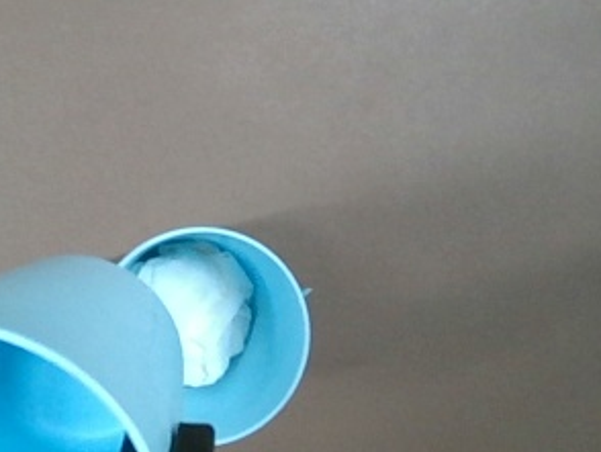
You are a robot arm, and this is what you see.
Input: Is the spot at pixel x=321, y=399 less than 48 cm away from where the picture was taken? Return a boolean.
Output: true
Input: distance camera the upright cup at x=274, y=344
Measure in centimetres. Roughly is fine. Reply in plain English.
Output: The upright cup at x=274, y=344 sits about 32 cm away.
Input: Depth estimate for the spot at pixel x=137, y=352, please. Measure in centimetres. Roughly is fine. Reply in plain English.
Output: It's roughly 16 cm from the lens.
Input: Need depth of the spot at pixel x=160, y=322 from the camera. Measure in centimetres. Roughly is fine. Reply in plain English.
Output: Approximately 20 cm.
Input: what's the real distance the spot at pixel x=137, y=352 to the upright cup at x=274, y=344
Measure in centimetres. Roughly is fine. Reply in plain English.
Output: They're about 17 cm apart.
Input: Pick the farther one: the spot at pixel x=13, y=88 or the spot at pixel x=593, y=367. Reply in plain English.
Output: I think the spot at pixel x=593, y=367.
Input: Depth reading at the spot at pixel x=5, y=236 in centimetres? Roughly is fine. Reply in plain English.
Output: Somewhere near 33 cm.
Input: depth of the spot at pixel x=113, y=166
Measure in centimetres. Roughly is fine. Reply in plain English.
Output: The spot at pixel x=113, y=166 sits about 34 cm away.
